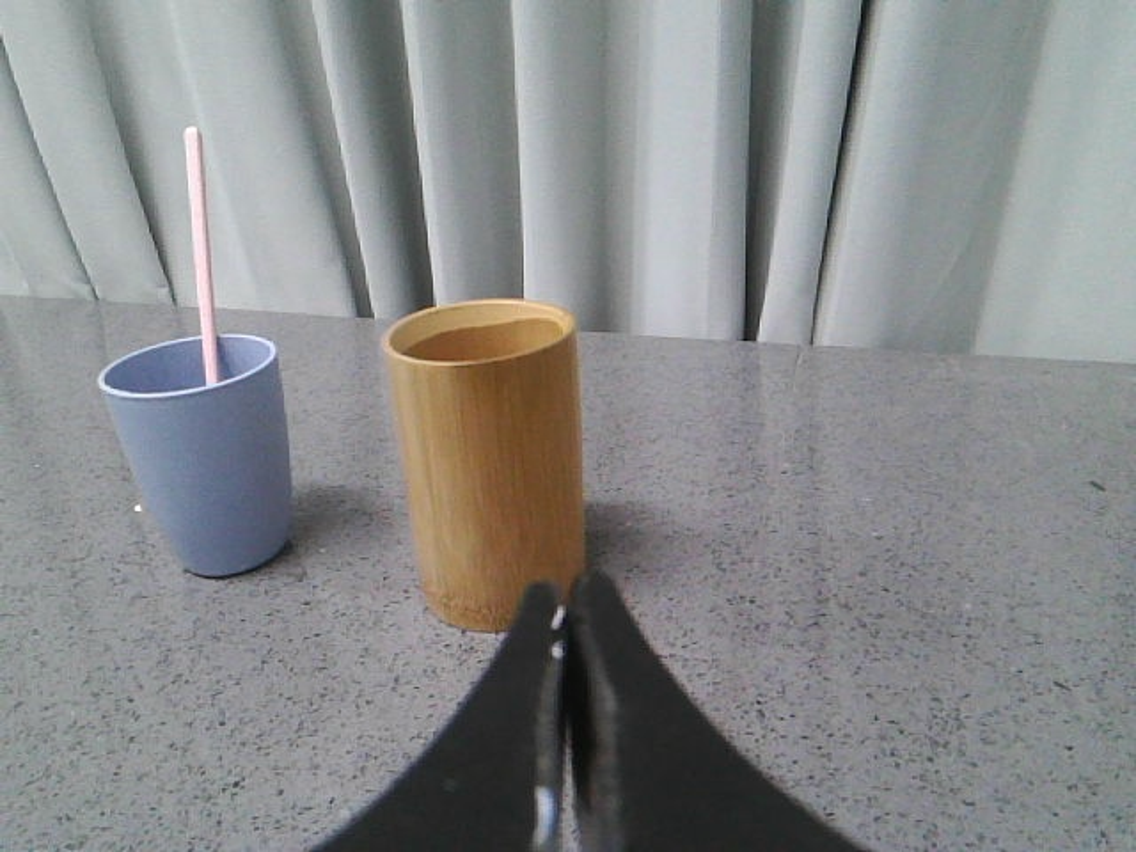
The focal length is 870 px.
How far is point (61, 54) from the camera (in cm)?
76.5
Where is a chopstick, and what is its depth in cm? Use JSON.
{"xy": [197, 249], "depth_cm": 44.1}
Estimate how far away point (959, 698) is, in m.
0.337
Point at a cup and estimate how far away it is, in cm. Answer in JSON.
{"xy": [197, 457], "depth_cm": 39.2}
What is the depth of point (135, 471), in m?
0.409
